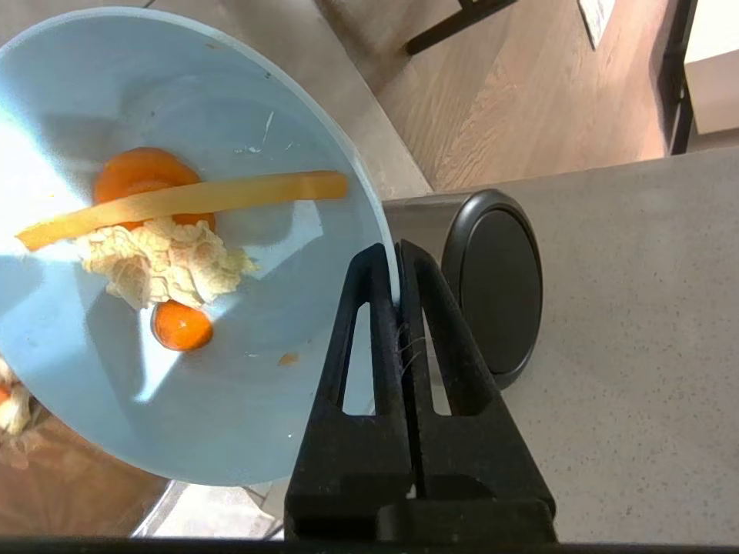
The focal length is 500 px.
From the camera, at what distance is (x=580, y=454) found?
1.663 ft

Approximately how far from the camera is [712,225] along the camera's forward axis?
2.037ft

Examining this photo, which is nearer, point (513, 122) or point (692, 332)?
point (692, 332)

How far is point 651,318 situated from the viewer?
0.573 m

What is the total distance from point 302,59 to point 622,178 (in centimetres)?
55.3

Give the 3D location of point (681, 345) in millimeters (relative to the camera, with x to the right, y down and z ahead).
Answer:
(329, 72, 534)

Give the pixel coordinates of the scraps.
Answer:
(165, 231)

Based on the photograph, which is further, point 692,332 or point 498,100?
point 498,100

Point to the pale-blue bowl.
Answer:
(50,101)

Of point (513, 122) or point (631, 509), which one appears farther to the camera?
point (513, 122)

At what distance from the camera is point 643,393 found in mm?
517

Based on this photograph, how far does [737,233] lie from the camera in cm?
59.8

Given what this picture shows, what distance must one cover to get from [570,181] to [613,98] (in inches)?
73.61

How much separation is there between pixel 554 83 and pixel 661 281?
144.4cm

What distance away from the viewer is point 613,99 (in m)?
2.353

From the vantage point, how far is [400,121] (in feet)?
3.487

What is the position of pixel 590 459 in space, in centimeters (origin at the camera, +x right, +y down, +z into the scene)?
(21.8, 18.2, 49.8)

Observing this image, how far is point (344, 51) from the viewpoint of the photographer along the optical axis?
935 mm

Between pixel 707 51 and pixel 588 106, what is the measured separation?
0.720 metres
